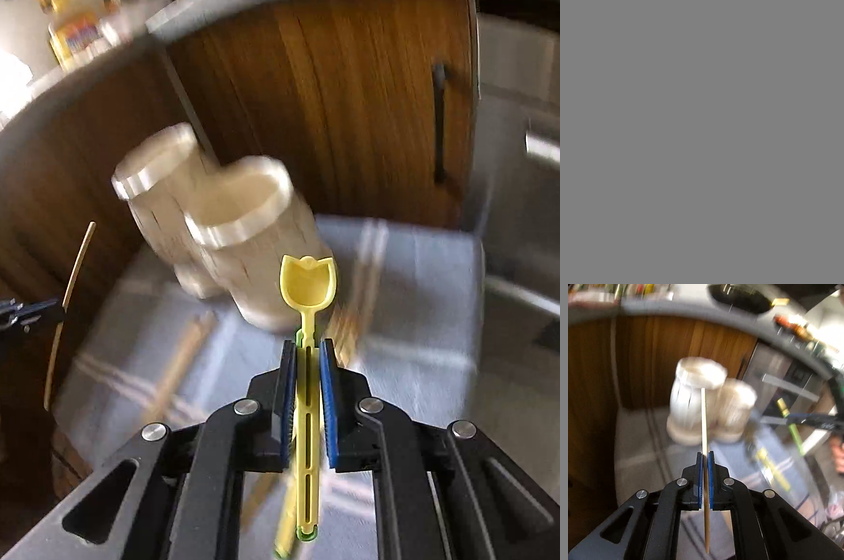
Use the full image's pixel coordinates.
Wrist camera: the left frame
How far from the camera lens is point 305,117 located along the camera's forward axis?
1.167 ft

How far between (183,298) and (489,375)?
2.030 ft

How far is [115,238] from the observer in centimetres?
46.5

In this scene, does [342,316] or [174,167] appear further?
[342,316]

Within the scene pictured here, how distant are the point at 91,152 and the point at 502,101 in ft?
1.796

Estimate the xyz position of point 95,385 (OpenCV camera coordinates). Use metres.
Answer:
(-0.232, 0.130, 0.299)

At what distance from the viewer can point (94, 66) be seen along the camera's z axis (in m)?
0.286

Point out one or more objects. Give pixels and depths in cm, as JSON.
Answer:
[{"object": "yellow plastic spoon", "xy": [307, 282], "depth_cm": 13.1}, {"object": "cream ceramic utensil holder", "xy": [232, 251], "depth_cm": 18.9}]

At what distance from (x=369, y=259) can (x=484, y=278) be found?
0.120 m

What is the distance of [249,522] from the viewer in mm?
173

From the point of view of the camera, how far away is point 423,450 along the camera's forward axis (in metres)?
0.064

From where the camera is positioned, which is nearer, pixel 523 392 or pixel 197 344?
pixel 197 344

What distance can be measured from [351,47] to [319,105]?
100 mm

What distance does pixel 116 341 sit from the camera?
1.079 feet

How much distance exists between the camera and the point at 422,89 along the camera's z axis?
0.229m

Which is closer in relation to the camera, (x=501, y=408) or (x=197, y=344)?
(x=197, y=344)

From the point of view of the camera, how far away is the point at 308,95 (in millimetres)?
322

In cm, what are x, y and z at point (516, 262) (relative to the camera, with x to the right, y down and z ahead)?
(31.5, -2.3, 30.3)
